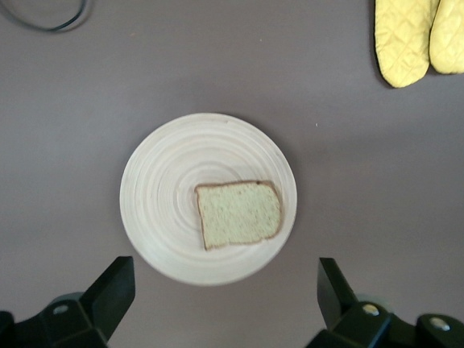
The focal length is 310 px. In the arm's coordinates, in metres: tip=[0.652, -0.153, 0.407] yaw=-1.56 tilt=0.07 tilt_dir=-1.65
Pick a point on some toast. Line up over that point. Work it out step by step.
Toast: at (240, 213)
Spot straight below the gripper: (224, 172)
Gap right in the image ≈ 0.026 m
Gap up in the image ≈ -0.072 m
Image right, in the arm's axes = (cos(yaw), sin(yaw)) = (cos(-1.56), sin(-1.56)) = (0.011, -1.000)
Image up, in the arm's axes = (-sin(yaw), cos(yaw)) = (1.000, 0.011)
Move = gap right · image right + gap up · image up = 0.026 · (0.011, -1.000) + (-0.072) · (1.000, 0.011) = (-0.072, -0.027) m
New position = tip + move = (0.652, -0.153) + (-0.072, -0.027) = (0.580, -0.180) m
Distance to move = √((-0.072)² + (-0.027)²) = 0.077 m
Already lined up (within 0.02 m)? 0.077 ≥ 0.02, so no
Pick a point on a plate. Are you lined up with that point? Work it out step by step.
Plate: at (162, 196)
Spot straight below the gripper: (224, 172)
Gap right in the image ≈ -0.112 m
Gap up in the image ≈ -0.040 m
Image right, in the arm's axes = (cos(yaw), sin(yaw)) = (cos(-1.56), sin(-1.56)) = (0.011, -1.000)
Image up, in the arm's axes = (-sin(yaw), cos(yaw)) = (1.000, 0.011)
Move = gap right · image right + gap up · image up = -0.112 · (0.011, -1.000) + (-0.040) · (1.000, 0.011) = (-0.041, 0.112) m
New position = tip + move = (0.652, -0.153) + (-0.041, 0.112) = (0.611, -0.041) m
Distance to move = √((-0.041)² + 0.112²) = 0.119 m
Lined up (within 0.02 m)? 0.119 ≥ 0.02, so no
